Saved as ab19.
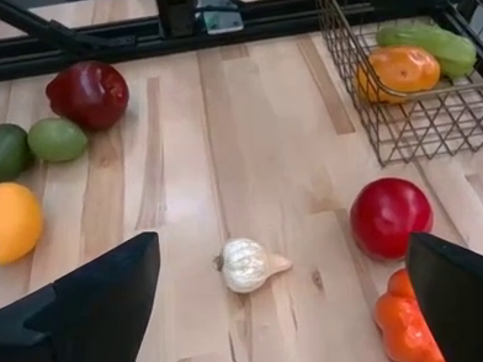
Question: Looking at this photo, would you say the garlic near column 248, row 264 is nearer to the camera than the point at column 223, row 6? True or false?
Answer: true

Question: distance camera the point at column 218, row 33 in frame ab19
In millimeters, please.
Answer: Approximately 552 millimeters.

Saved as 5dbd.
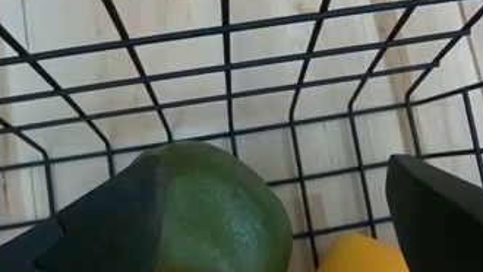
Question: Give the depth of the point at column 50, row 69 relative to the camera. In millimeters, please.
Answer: Around 221 millimeters.

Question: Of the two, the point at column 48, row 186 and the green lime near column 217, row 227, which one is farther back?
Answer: The point at column 48, row 186, by depth.

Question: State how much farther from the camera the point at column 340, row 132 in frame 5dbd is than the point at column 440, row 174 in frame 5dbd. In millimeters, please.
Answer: The gap is 129 millimeters.

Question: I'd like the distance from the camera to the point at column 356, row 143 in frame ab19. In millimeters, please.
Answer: 439 millimeters from the camera.

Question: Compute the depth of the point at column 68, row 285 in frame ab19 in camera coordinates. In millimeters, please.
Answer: Somewhere near 74 millimeters.

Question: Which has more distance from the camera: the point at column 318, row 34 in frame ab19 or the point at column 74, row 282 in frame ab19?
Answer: The point at column 318, row 34 in frame ab19, it's more distant.

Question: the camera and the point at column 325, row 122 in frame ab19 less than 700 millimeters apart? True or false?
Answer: true

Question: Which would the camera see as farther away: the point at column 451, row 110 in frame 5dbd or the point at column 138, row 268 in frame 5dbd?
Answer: The point at column 451, row 110 in frame 5dbd is further.

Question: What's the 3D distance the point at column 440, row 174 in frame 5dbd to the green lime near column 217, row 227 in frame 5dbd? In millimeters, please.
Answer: 93 millimeters

